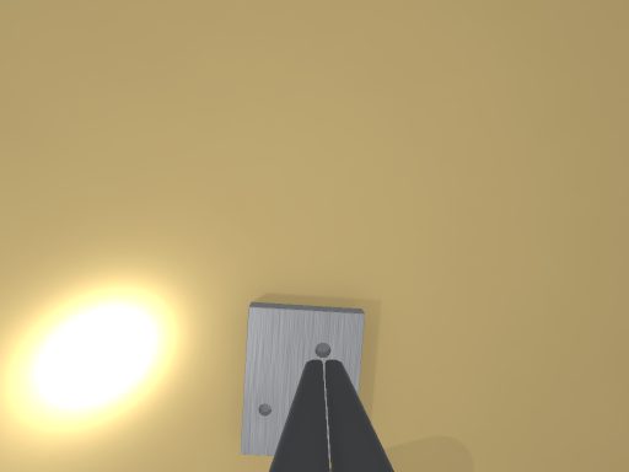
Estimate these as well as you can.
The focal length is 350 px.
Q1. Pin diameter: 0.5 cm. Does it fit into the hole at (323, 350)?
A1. yep

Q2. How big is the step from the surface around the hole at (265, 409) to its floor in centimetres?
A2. 0.6

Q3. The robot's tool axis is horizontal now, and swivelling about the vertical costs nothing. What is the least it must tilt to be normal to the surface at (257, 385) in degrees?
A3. 90

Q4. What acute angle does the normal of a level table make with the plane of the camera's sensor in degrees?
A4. 86

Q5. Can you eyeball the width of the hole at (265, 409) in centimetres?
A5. 1.0

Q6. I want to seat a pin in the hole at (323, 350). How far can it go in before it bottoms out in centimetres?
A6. 1.0

